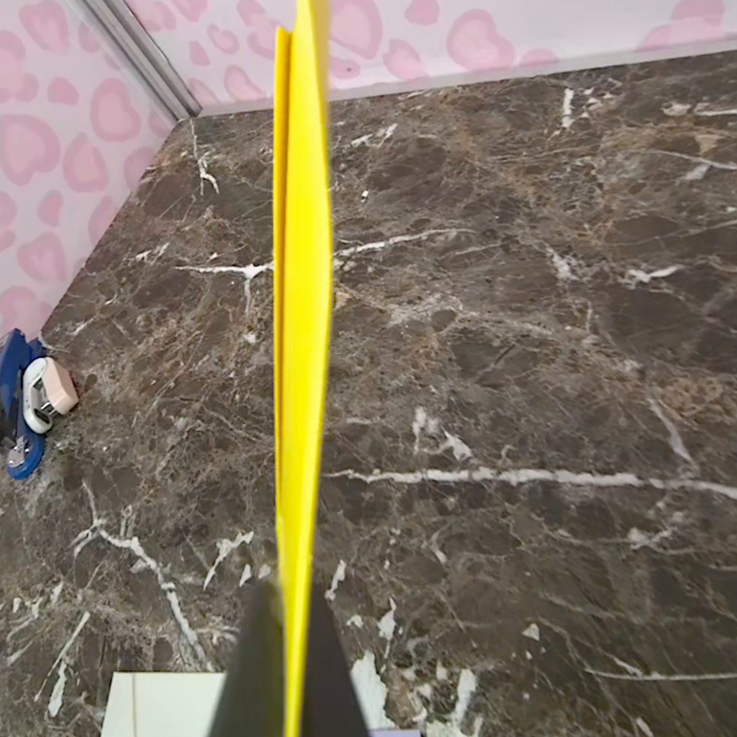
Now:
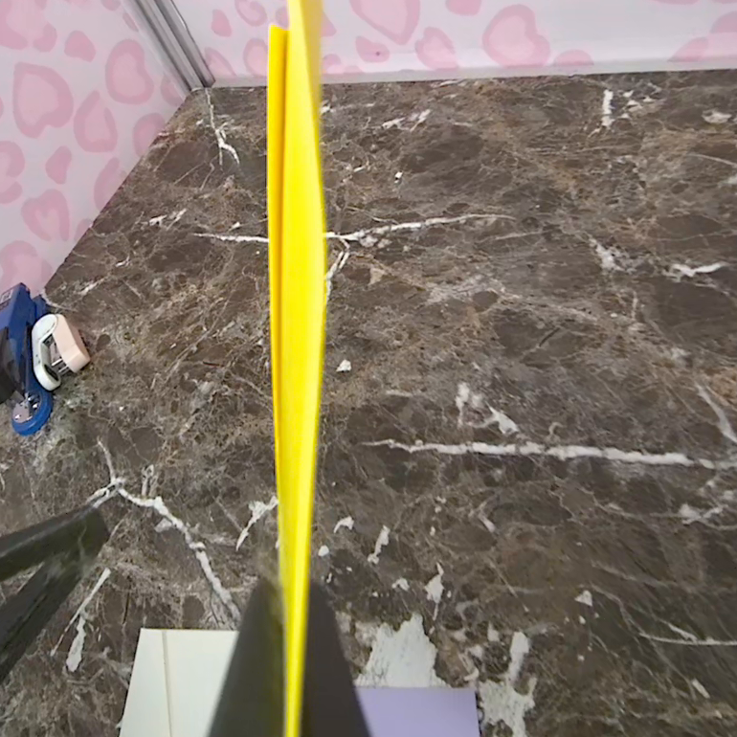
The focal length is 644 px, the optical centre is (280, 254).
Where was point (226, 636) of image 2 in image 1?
[192, 676]
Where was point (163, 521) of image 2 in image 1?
[138, 561]
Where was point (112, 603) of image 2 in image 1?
[90, 647]
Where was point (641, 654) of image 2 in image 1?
[586, 691]
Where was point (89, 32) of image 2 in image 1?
[70, 76]
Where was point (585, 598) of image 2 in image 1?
[532, 632]
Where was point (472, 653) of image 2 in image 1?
[421, 692]
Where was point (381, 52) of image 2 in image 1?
[351, 68]
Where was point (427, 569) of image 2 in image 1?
[380, 604]
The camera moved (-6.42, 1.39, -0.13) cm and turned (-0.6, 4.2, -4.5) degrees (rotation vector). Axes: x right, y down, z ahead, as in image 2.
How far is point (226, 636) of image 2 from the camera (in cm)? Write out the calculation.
Same point in image 1: (192, 676)
Lens distortion: small, but non-square pixels can throw off triangulation
Depth ≈ 36.8 cm
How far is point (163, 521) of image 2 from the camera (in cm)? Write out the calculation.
Same point in image 1: (138, 561)
Lens distortion: small, but non-square pixels can throw off triangulation
Depth ≈ 43.4 cm
